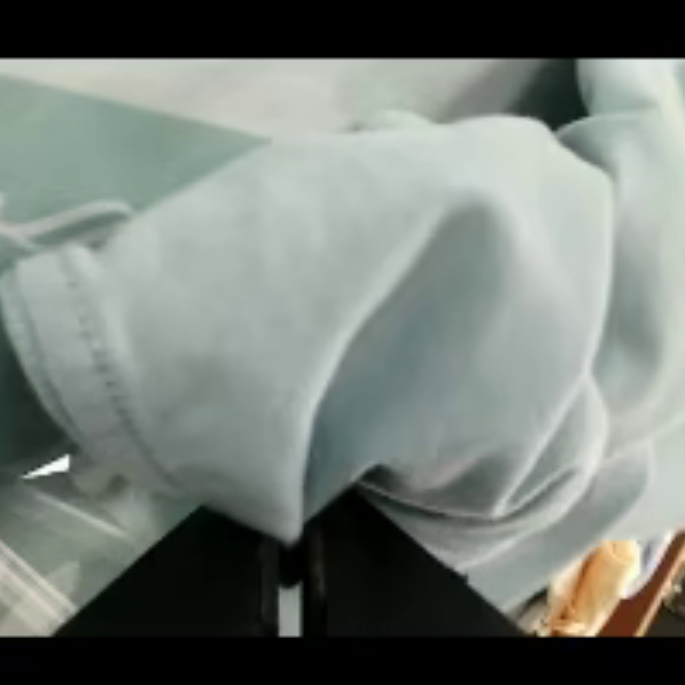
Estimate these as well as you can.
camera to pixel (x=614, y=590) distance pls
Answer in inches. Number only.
27.8
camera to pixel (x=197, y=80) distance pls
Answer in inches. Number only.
5.2
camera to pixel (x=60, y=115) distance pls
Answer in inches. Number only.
4.5
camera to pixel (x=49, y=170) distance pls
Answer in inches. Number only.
4.6
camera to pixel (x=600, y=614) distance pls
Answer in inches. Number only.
28.2
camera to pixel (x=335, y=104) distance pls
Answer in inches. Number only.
6.5
